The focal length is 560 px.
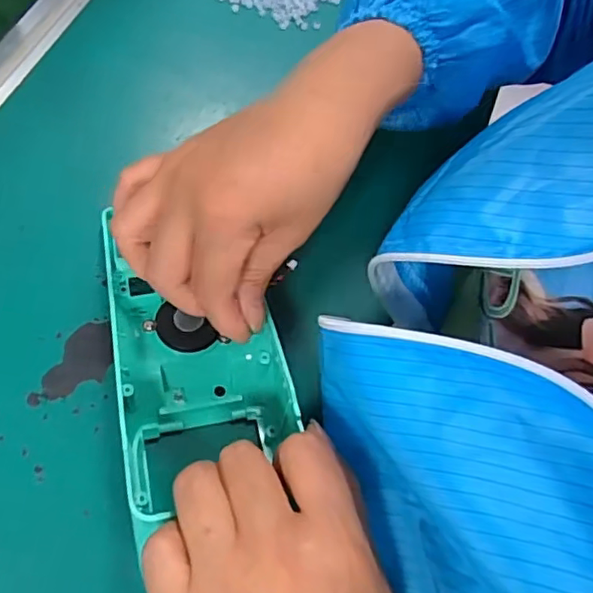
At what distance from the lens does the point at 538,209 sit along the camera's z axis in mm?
228

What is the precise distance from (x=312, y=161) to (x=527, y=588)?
157 millimetres

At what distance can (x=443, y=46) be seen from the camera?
266 millimetres

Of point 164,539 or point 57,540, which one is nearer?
point 164,539

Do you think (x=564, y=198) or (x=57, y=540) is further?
(x=57, y=540)

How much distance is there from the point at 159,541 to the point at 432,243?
0.512 feet

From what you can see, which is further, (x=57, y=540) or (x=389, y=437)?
(x=57, y=540)

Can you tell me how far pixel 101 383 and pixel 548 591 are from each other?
20.9 cm

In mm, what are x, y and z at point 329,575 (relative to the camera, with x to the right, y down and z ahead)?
(8, 91, 215)

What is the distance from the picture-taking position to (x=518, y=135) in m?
0.23

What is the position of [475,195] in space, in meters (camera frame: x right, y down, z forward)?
(0.069, -0.043, 0.236)

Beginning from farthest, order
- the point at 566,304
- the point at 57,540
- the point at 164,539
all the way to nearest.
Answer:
the point at 57,540 → the point at 566,304 → the point at 164,539

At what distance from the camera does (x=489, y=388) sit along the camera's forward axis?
0.22 m

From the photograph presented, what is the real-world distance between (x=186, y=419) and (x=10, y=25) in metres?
0.31

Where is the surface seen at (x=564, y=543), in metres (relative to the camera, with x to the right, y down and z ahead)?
(0.075, 0.069, 0.197)

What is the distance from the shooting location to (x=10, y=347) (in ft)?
0.97

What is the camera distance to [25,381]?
292 millimetres

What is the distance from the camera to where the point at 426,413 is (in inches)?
8.82

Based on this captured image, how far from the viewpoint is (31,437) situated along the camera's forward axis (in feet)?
0.94

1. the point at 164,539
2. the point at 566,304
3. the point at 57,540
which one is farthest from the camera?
the point at 57,540

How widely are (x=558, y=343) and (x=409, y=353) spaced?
0.198 ft

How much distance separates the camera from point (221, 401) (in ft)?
1.00
